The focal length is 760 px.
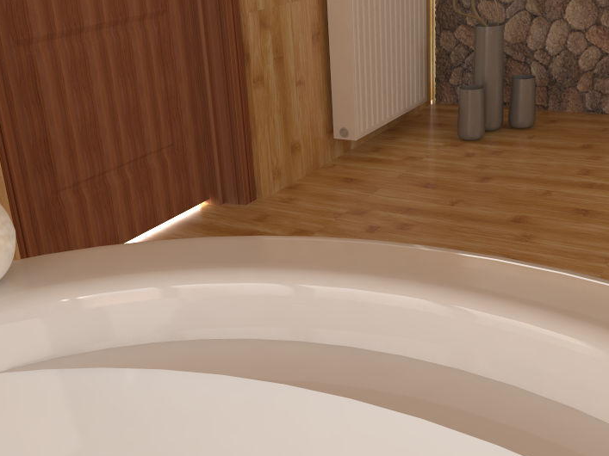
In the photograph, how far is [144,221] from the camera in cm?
245

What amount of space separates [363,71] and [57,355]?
8.32 feet

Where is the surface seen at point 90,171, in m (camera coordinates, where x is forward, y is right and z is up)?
(2.23, -0.63, 0.17)

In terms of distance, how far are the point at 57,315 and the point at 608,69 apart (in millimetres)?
3284

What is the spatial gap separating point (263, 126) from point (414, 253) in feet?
6.98

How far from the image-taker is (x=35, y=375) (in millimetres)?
578

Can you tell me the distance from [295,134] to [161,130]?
59 centimetres

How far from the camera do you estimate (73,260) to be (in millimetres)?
617

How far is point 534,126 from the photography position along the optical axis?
11.1 feet

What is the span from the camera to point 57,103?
2.08 m

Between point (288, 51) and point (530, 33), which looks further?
point (530, 33)

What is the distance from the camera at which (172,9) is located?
2410 millimetres

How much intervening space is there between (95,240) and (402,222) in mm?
965

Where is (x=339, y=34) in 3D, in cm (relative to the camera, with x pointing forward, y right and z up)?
(288, 13, 73)

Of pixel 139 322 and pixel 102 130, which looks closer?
pixel 139 322

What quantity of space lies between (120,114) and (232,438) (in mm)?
1828

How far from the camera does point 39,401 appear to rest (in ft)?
1.91

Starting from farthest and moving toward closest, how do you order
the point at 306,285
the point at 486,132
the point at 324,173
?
1. the point at 486,132
2. the point at 324,173
3. the point at 306,285

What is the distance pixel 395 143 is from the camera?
329 cm

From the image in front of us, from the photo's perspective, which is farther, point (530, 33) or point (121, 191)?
point (530, 33)

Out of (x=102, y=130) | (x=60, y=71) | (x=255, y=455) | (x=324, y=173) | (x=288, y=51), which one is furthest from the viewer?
(x=324, y=173)

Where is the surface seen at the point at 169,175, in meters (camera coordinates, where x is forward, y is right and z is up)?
(2.52, -0.45, 0.17)

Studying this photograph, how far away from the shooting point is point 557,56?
3481 mm
